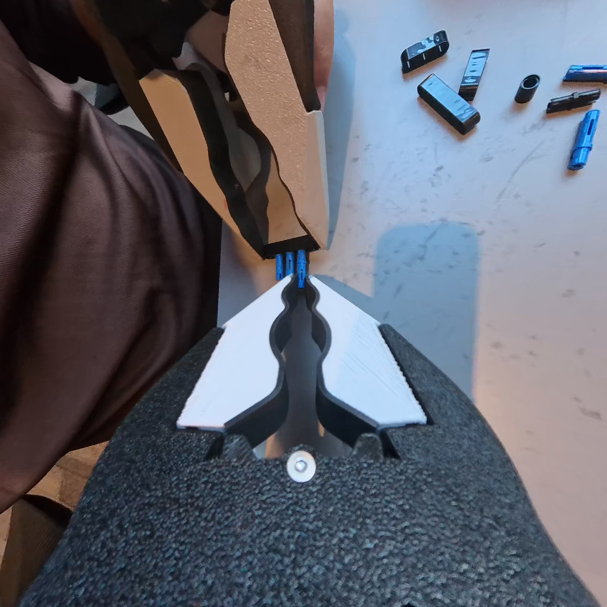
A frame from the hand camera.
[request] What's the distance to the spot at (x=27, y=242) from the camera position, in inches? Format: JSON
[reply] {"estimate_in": 6.5}
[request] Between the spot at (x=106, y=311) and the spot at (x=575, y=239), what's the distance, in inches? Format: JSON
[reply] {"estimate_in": 11.2}
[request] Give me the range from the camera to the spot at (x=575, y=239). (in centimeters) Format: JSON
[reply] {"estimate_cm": 10.9}
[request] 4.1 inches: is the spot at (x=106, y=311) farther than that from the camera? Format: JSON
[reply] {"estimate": true}
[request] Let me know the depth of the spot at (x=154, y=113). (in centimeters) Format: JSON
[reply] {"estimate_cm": 12.5}
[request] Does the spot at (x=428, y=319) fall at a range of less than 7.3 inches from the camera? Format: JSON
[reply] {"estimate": true}
